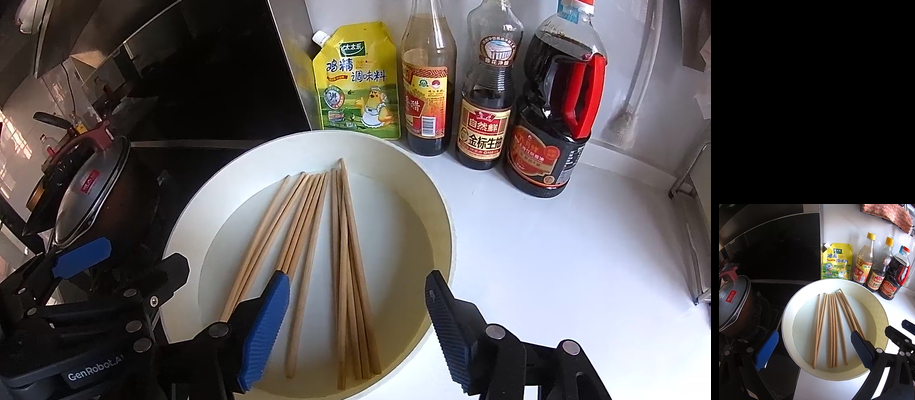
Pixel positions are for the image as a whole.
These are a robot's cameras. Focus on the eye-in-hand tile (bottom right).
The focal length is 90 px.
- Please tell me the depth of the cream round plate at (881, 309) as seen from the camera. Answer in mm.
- 228 mm
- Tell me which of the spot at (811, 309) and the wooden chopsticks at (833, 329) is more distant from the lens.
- the spot at (811, 309)
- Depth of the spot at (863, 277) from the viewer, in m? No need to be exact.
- 0.33 m
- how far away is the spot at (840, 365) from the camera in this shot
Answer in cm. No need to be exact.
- 18 cm
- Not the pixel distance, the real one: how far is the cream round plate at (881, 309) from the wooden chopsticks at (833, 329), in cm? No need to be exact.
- 16 cm
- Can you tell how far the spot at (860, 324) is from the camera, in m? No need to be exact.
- 0.25 m
